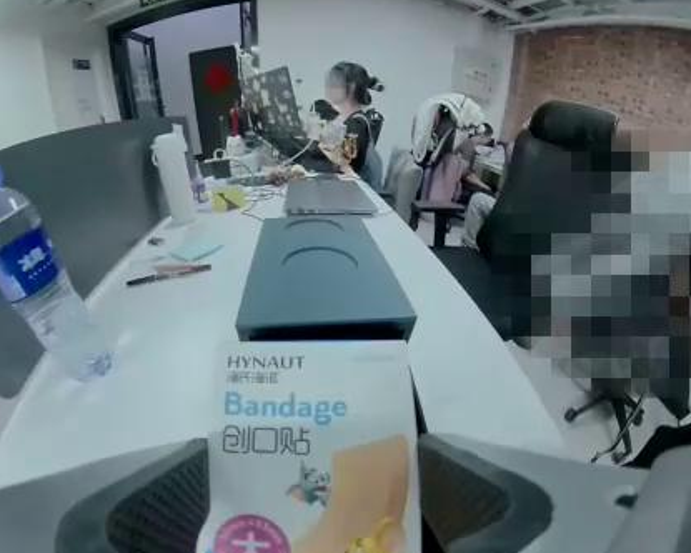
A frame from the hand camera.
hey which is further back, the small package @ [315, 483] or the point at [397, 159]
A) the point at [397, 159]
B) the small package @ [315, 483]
A)
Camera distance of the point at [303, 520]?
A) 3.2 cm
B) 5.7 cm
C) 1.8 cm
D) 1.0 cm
B)
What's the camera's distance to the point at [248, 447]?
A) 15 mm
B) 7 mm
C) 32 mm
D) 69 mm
D)
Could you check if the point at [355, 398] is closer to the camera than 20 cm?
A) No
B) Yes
B)
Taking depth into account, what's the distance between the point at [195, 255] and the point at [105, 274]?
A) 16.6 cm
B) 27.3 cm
A)
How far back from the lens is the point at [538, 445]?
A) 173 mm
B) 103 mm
A)
